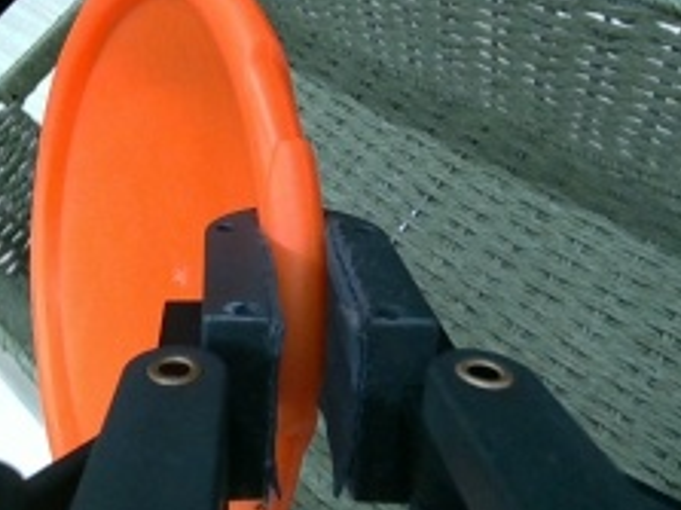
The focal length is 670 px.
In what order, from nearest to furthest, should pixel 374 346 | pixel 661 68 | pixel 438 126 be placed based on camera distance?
1. pixel 374 346
2. pixel 661 68
3. pixel 438 126

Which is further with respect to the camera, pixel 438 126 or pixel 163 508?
pixel 438 126

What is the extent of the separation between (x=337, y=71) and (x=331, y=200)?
0.091 metres

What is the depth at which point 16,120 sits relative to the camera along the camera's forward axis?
1.127ft

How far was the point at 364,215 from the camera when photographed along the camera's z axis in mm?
378

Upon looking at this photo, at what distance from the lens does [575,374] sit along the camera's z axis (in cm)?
32.4

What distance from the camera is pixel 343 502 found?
12.56 inches

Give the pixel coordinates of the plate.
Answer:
(148, 200)

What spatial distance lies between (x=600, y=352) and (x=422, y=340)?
27.4cm

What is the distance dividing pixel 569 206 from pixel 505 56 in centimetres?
8.1

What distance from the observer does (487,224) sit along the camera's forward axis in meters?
0.360

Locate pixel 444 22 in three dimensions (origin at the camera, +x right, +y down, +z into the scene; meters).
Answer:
(0.051, -0.117, 0.340)

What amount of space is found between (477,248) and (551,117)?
7.5cm

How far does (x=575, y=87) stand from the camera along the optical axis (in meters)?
0.324

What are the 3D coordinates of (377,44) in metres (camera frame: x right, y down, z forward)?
(0.021, -0.126, 0.398)

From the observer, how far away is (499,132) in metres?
0.378

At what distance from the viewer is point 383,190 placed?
380mm

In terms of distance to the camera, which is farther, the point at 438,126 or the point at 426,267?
the point at 438,126
